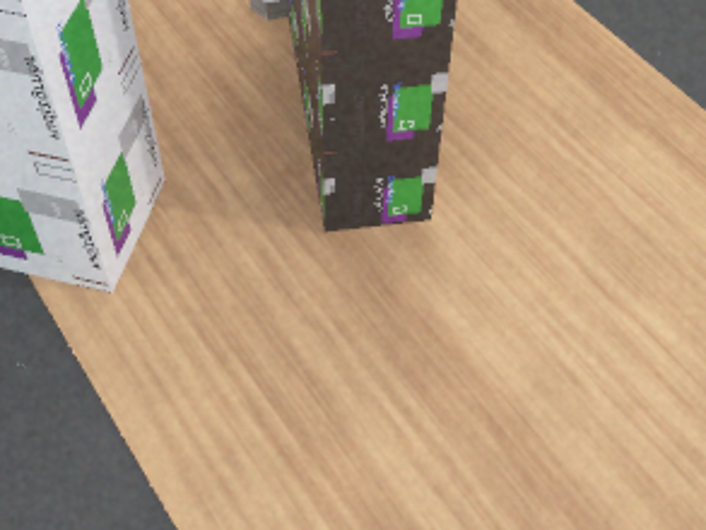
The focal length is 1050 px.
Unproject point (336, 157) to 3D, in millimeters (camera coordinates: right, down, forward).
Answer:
(-8, -49, 476)

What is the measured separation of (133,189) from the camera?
1.629 ft

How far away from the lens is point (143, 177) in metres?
0.506

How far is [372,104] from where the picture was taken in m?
0.451

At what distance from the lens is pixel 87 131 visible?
0.429 metres

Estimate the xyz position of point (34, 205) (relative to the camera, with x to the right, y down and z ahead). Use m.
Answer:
(-0.139, -0.026, 0.454)

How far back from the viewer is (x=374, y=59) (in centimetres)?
42.9

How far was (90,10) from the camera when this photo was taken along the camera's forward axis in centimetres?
40.7

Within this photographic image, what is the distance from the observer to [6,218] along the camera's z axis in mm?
468

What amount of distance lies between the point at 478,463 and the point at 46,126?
0.745ft

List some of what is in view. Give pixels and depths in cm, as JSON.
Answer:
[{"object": "box", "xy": [10, 34], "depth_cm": 36.7}]

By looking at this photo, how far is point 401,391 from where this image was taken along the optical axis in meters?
0.471
